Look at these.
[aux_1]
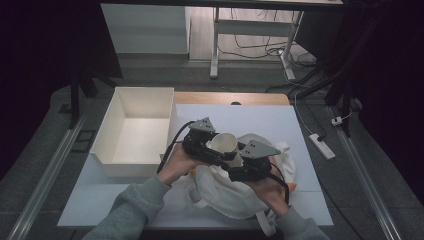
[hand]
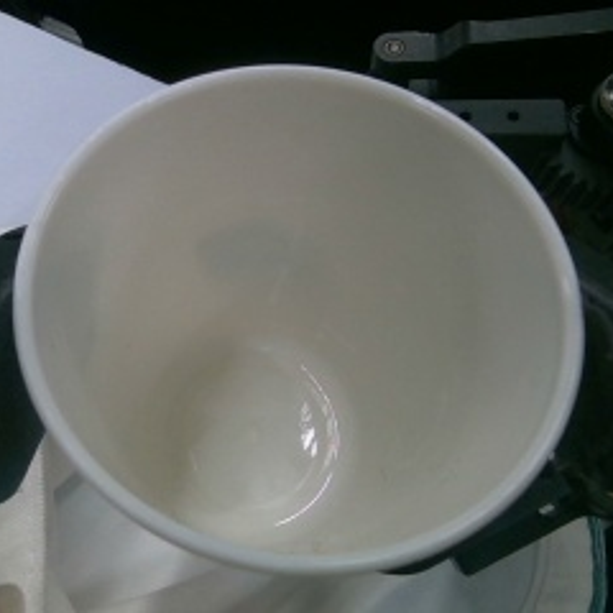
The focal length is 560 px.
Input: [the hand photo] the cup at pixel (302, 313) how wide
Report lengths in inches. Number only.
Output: 3.1
